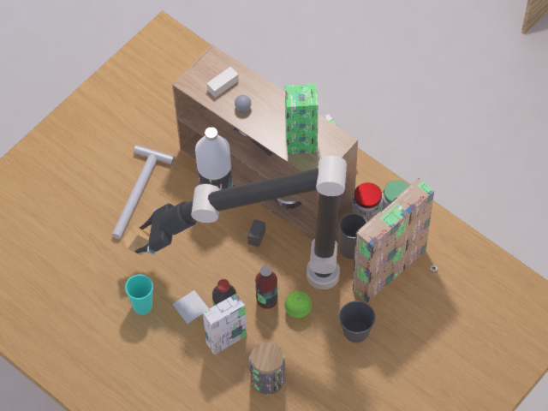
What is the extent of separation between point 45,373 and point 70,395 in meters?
0.088

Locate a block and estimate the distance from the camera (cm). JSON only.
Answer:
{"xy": [223, 81], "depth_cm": 410.2}

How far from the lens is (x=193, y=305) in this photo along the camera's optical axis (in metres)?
4.163

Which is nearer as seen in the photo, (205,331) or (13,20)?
(205,331)

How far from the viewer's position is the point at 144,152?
4.372 metres

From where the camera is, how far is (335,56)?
5.440 metres

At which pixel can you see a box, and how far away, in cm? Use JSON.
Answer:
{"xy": [301, 118], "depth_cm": 388.9}

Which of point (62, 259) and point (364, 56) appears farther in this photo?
point (364, 56)

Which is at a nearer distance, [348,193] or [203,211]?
[203,211]

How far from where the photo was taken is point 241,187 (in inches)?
152.61

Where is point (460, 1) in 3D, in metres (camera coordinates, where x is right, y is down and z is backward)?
(0.637, -0.698, -5.547)

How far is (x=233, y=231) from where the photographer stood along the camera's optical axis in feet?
14.019

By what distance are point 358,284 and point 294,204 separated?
0.983 ft

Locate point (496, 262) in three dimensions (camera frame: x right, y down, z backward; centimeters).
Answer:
(57.7, 14.8, -421.6)

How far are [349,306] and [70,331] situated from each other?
2.341 ft

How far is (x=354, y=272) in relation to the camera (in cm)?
409.8

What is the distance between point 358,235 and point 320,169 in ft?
0.797

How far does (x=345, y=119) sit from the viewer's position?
531.2cm

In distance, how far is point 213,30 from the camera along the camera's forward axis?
5500 millimetres
